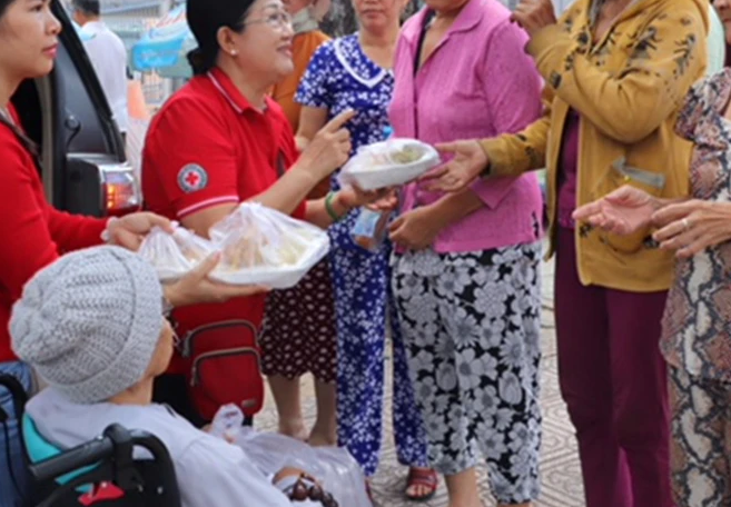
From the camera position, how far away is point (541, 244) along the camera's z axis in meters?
3.31

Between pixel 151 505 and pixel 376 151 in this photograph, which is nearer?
pixel 151 505

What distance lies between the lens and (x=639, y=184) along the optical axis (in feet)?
8.70

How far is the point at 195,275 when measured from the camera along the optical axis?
8.08ft

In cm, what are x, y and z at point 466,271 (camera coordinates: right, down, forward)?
(29, 5, 315)

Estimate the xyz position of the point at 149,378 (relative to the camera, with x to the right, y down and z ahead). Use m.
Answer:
(-0.42, 0.24, 2.16)

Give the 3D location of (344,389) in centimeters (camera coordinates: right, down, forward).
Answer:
(-7, 47, 380)

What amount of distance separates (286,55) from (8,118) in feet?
2.93

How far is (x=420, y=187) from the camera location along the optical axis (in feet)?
10.6

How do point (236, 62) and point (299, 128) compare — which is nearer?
point (236, 62)

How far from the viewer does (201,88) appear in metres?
2.91

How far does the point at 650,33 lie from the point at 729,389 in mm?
848

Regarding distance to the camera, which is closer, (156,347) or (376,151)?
(156,347)

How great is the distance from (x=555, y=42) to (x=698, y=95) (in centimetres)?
39

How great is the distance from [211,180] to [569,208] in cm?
93

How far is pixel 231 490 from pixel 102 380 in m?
0.31

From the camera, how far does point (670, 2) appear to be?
2.57m

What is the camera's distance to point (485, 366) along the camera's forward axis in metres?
3.17

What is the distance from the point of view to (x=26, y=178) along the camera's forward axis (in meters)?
2.21

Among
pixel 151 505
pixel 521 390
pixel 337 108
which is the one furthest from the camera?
pixel 337 108

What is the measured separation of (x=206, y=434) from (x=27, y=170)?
0.64 metres

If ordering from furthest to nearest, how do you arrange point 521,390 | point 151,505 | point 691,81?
1. point 521,390
2. point 691,81
3. point 151,505

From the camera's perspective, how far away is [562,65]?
8.62 feet
